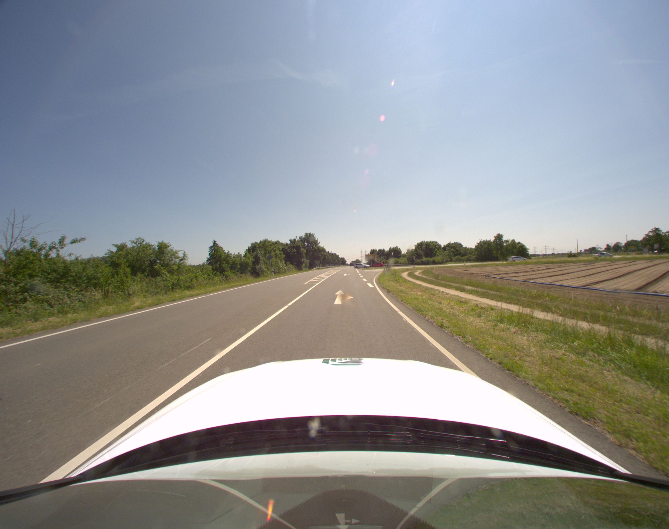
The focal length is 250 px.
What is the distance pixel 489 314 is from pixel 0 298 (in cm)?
1579

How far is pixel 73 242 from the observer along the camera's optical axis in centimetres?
1127

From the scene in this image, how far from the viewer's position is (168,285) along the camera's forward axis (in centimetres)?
1867

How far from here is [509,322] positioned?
6175 millimetres

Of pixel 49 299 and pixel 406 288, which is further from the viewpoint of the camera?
pixel 406 288

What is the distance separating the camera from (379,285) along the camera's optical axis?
17.0 meters

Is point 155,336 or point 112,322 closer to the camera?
point 155,336

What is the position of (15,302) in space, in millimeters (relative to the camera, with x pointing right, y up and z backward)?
(-11475, -1394, -8883)

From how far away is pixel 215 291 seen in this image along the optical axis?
14.7m

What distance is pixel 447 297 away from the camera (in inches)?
442

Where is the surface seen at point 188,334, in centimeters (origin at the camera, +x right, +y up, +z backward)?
(-331, -155, -550)

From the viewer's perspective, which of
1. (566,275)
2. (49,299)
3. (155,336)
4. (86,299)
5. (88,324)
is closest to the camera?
(155,336)

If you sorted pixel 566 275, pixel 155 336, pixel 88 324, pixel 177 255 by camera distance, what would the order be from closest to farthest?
pixel 155 336 < pixel 88 324 < pixel 566 275 < pixel 177 255

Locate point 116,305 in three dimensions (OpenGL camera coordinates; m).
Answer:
(-9.13, -1.72, -10.24)

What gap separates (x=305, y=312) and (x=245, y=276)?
20.6m

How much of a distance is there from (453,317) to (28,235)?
17.0 m

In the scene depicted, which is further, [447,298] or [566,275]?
[566,275]

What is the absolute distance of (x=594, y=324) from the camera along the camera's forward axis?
4695mm

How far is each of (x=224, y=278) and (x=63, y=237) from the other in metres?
15.2

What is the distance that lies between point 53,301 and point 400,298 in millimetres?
13446

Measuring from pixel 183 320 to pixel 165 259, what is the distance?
24174 mm

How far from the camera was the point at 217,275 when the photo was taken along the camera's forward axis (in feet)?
74.8

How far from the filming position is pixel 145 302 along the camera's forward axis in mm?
10935
